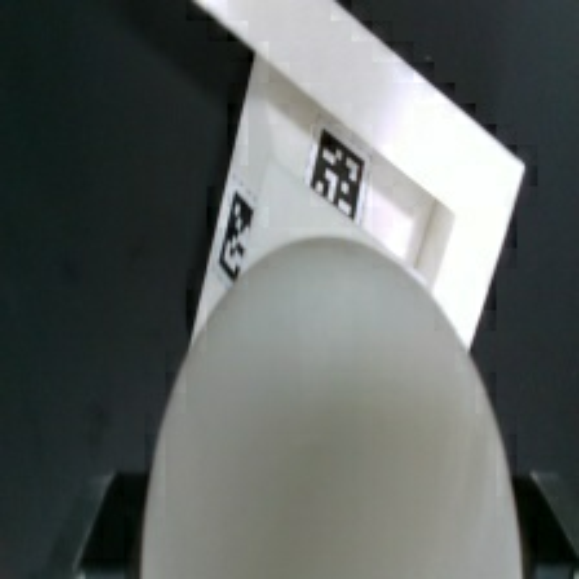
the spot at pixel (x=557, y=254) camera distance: 19.4 cm
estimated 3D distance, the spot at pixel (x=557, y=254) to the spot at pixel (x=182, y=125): 17.9 cm
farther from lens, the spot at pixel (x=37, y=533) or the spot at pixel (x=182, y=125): The spot at pixel (x=37, y=533)
